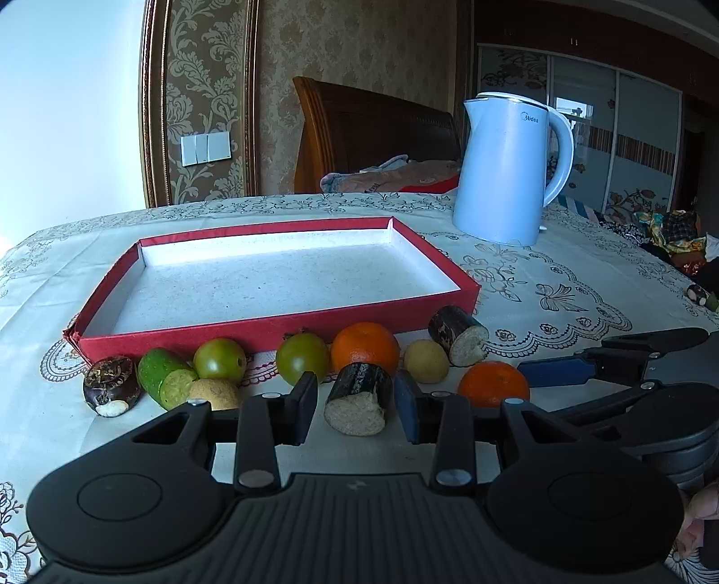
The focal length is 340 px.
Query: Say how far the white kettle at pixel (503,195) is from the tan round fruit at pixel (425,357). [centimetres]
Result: 35.6
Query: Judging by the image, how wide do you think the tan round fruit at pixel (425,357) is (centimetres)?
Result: 3.0
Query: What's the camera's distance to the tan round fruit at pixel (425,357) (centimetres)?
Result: 20.8
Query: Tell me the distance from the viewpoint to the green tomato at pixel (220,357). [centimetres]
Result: 18.9
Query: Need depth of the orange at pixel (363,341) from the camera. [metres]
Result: 0.201
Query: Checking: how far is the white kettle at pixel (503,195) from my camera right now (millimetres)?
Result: 451
